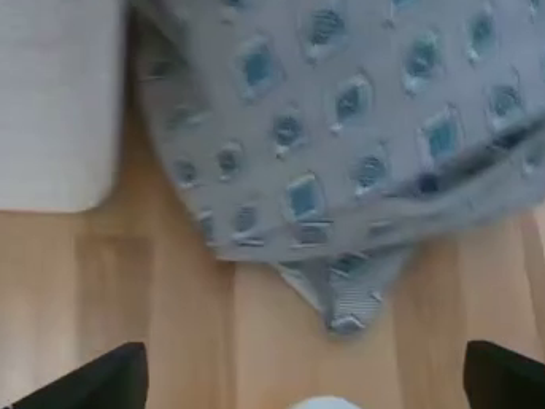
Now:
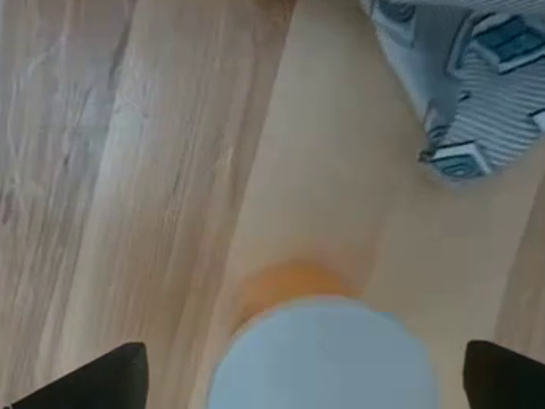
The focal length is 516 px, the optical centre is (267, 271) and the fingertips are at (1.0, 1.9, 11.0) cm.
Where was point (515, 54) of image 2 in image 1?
[352, 269]
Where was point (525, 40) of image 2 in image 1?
[354, 261]
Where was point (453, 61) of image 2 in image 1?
[324, 278]
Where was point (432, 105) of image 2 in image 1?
[322, 302]
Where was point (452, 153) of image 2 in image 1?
[341, 322]
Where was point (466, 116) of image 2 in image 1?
[341, 303]
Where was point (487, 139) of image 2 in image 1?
[355, 310]
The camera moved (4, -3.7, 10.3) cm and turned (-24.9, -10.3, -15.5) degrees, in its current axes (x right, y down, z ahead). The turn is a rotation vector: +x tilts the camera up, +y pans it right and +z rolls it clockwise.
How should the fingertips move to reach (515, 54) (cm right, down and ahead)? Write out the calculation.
Same point in image 1: (352, 269)
Lens distortion: small, but the shift is too small to rely on once the turn is undone
Depth by eye ~ 13.2 cm
Right of the camera = (x - centre x) * depth / focal length = (515 - 267) * 13.2 / 516 = 6.3 cm
Down from the camera = (y - centre y) * depth / focal length = (54 - 271) * 13.2 / 516 = -5.6 cm
Offset = (right, down, depth) - fingertips = (6.3, -5.6, 13.2) - (1.0, 1.9, 11.0) = (5.3, -7.5, 2.2) cm
Between the fingers? no
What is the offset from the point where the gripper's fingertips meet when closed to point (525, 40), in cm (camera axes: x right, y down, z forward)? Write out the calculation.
Same point in image 1: (354, 261)
Lens distortion: small, but the shift is too small to rely on once the turn is undone
Depth by eye ~ 13.2 cm
Right of the camera = (x - centre x) * depth / focal length = (525 - 267) * 13.2 / 516 = 6.6 cm
Down from the camera = (y - centre y) * depth / focal length = (40 - 271) * 13.2 / 516 = -5.9 cm
Offset = (right, down, depth) - fingertips = (6.6, -5.9, 13.2) - (1.0, 1.9, 11.0) = (5.6, -7.8, 2.2) cm
Between the fingers? no
